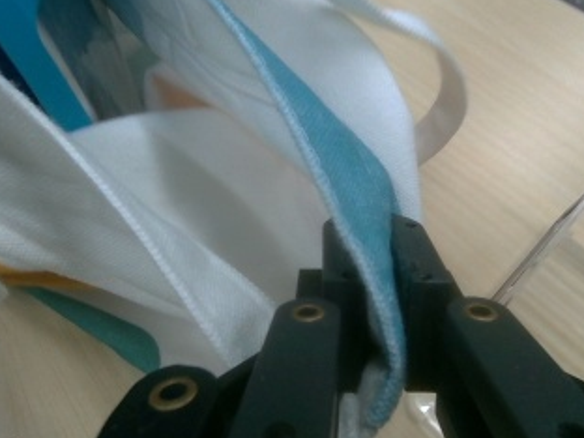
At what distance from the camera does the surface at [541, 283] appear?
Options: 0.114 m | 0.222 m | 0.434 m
0.222 m
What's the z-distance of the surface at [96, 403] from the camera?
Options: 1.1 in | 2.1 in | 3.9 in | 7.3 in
7.3 in
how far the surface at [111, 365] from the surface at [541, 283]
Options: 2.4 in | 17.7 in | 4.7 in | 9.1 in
9.1 in
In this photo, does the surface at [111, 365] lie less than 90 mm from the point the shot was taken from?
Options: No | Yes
No
